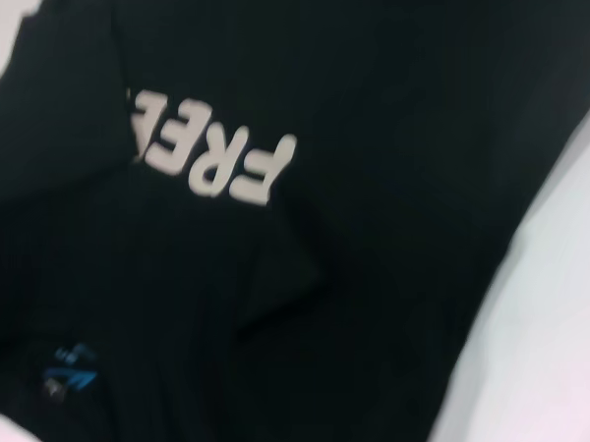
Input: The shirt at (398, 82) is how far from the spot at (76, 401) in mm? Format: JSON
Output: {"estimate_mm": 274}
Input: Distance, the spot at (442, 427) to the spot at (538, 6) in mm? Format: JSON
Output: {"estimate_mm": 250}
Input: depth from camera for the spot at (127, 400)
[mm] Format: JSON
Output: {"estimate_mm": 347}
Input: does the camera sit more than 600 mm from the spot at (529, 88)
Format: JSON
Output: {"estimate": false}
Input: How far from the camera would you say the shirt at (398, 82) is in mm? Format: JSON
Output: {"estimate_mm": 371}
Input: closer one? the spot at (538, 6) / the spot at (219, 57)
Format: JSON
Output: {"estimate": "spot at (538, 6)"}
